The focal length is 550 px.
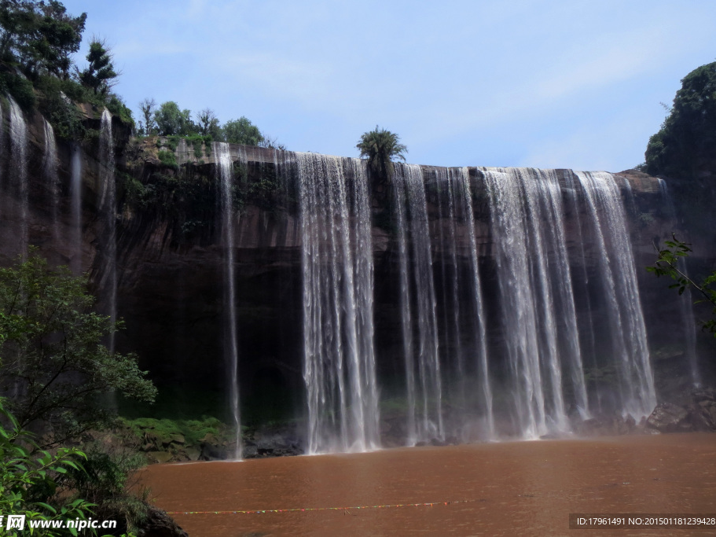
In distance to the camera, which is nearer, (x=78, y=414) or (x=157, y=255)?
(x=78, y=414)

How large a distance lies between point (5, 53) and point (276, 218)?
10.9m

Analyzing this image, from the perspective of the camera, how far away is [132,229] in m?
20.6

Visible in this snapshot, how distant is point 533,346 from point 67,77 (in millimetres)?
23619

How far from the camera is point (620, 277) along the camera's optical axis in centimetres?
2851

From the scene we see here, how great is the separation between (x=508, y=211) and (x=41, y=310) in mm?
21643

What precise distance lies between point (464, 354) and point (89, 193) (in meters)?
18.0

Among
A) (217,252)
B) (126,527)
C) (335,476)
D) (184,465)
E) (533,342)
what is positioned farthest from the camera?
(533,342)

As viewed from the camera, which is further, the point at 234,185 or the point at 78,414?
the point at 234,185

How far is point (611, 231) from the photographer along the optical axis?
28.4m

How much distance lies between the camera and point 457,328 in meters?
26.7

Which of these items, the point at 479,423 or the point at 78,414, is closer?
the point at 78,414

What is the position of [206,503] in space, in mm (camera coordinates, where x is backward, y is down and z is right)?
(-10652, 4574, -2955)

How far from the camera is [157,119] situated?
43.8 metres

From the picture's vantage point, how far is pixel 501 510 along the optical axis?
8984 mm

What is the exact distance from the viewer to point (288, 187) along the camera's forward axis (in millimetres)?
23160

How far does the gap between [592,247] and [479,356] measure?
27.2 feet

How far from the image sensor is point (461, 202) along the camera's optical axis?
85.6 feet

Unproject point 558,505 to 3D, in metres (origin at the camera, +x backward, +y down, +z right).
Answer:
(-9.13, 3.93, 3.32)

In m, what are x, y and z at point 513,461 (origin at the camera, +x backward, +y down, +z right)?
(-15.14, 5.30, 4.28)

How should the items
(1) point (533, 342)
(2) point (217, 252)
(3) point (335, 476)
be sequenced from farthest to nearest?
(1) point (533, 342) > (2) point (217, 252) > (3) point (335, 476)

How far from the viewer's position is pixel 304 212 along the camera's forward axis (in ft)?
76.2

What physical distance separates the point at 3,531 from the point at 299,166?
21.7 meters
